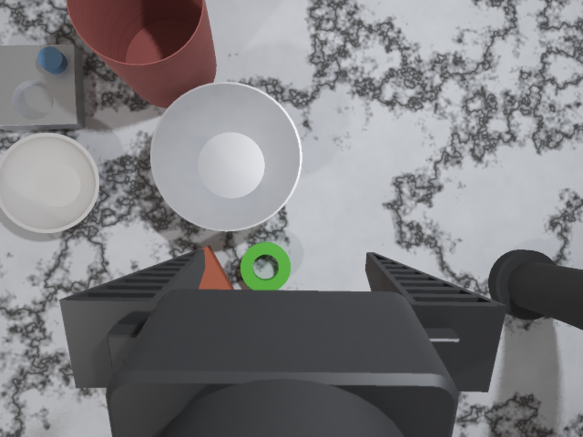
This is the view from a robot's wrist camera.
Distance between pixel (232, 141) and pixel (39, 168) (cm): 23.2 cm
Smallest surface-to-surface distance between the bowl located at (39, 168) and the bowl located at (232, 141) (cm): 7.9 cm
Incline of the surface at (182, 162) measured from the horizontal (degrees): 58°
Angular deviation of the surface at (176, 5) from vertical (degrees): 2°
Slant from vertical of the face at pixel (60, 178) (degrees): 90°
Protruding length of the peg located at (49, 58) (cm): 1.2 cm
